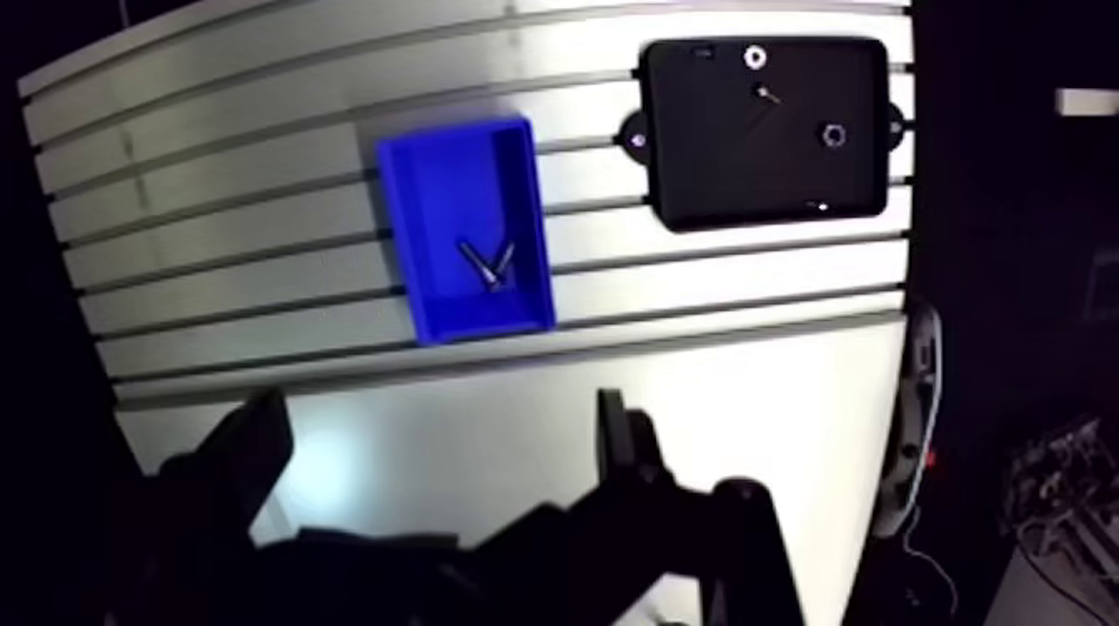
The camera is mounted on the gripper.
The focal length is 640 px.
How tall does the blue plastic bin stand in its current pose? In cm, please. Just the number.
7.0
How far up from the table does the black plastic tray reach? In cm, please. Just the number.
1.6
